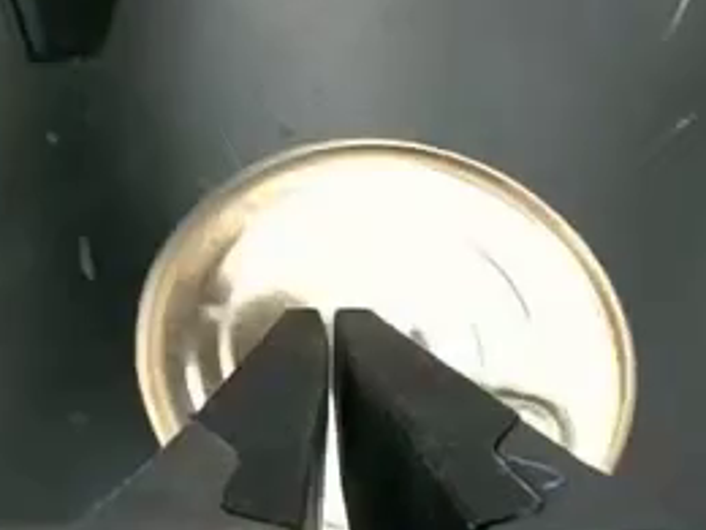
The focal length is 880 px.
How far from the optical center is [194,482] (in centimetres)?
6.3

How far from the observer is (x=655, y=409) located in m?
0.196

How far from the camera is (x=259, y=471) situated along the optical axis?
0.214ft

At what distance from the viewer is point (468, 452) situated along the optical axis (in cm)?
7.0

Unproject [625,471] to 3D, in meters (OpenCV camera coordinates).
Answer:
(0.054, 0.041, 0.189)

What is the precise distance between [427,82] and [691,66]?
0.073m

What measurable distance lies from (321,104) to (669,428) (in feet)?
0.374

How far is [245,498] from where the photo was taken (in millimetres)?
61

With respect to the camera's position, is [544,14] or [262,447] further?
[544,14]

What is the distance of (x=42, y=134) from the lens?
0.225 metres

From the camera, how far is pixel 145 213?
21.4cm

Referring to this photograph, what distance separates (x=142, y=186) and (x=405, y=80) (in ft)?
0.256

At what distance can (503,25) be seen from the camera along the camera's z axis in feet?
0.837

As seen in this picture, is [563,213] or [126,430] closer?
[126,430]

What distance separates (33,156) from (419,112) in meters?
0.103

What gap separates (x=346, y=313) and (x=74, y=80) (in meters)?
0.161

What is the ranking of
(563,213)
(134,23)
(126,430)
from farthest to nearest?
1. (134,23)
2. (563,213)
3. (126,430)

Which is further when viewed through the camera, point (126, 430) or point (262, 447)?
point (126, 430)

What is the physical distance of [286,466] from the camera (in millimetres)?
67

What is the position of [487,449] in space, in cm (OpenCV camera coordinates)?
(1.0, 1.4, 7.1)

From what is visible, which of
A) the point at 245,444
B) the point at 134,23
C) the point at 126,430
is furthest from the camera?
the point at 134,23

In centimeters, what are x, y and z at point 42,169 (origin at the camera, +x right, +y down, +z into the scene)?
(-8.1, -2.4, 21.9)

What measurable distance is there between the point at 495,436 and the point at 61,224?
0.532 ft
